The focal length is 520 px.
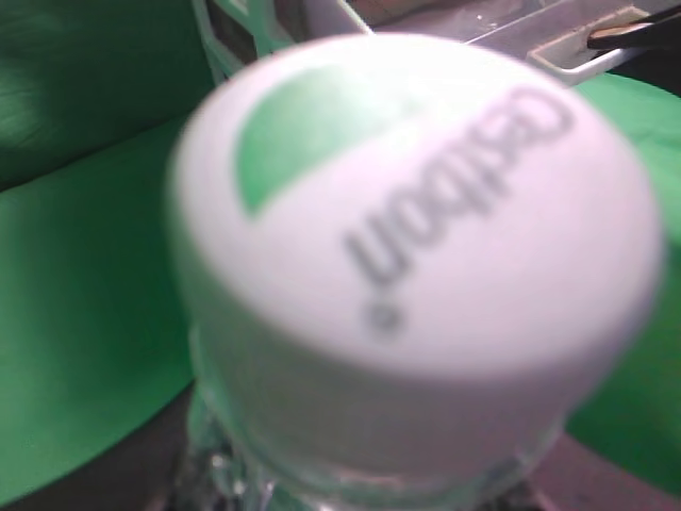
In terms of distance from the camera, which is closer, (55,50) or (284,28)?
(284,28)

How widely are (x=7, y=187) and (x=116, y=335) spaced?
10.69 inches

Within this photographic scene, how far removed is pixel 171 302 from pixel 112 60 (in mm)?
296

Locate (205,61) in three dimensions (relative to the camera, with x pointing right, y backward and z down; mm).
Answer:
(-172, -673, -226)

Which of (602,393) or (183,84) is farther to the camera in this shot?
(183,84)

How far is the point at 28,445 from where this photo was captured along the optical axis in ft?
1.456

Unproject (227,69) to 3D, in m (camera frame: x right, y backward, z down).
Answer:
(-0.130, -0.602, -0.193)

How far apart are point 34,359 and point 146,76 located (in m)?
0.347

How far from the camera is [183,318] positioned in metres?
0.511

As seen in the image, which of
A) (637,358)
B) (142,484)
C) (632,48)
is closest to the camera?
(142,484)

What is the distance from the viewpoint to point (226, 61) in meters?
0.599

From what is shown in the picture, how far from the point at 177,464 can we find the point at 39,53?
61.4 cm

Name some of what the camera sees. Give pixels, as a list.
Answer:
- water bottle (415, 267)

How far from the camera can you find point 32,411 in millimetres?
462

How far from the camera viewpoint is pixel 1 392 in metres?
0.475

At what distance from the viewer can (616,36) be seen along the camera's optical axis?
1.146 feet

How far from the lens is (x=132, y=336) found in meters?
0.502

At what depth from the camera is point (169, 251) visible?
56.5 cm
